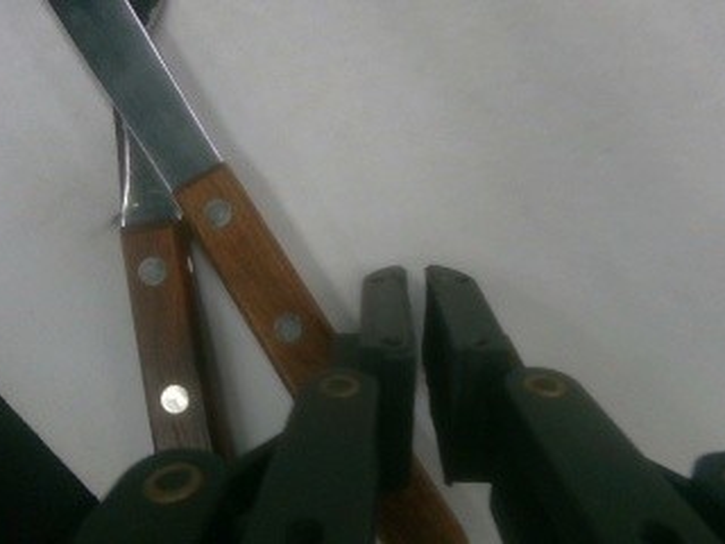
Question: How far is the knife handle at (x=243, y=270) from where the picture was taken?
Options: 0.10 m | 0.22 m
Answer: 0.10 m

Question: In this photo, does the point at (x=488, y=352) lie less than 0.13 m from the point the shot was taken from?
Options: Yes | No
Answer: Yes

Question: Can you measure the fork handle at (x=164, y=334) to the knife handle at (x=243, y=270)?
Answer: 0.02 m

